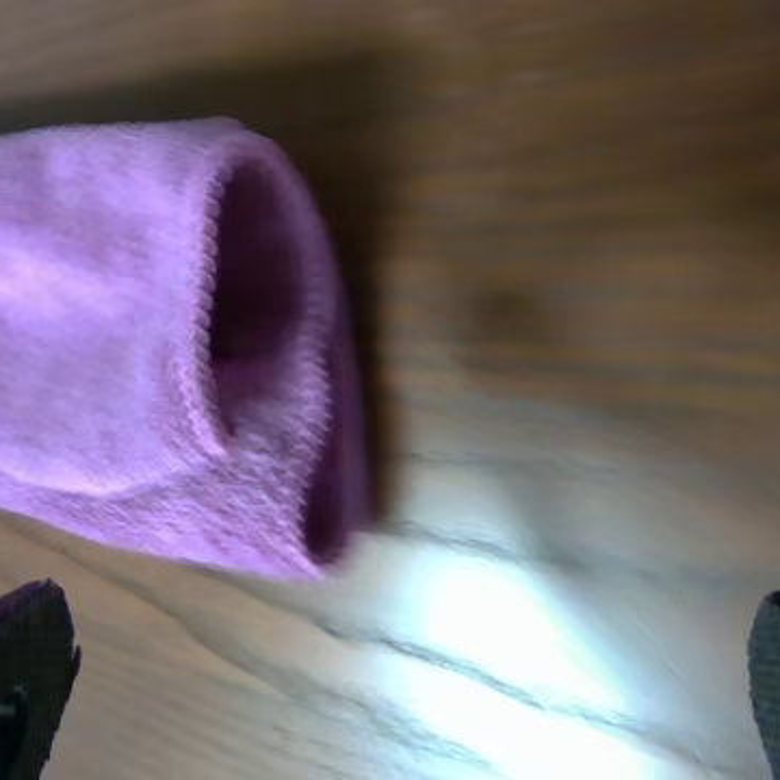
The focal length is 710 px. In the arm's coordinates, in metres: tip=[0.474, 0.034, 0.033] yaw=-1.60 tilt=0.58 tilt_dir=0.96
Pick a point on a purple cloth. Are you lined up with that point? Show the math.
Purple cloth: pixel (53, 336)
Going straight down, the gripper lands at: (511, 551)
Gap right in the image ≈ -0.095 m
Gap up in the image ≈ 0.038 m
Image right, in the arm's axes = (cos(yaw), sin(yaw)) = (cos(-1.60), sin(-1.60)) = (-0.029, -1.000)
Image up, in the arm's axes = (-sin(yaw), cos(yaw)) = (1.000, -0.029)
Move = gap right × image right + gap up × image up = -0.095 × (-0.029, -1.000) + 0.038 × (1.000, -0.029) = (0.041, 0.094) m
Goal = tip + move = (0.474, 0.034) + (0.041, 0.094) = (0.515, 0.128) m
Distance to move = √(0.041² + 0.094²) = 0.103 m
Lined up (within 0.02 m)? 0.103 ≥ 0.02, so no
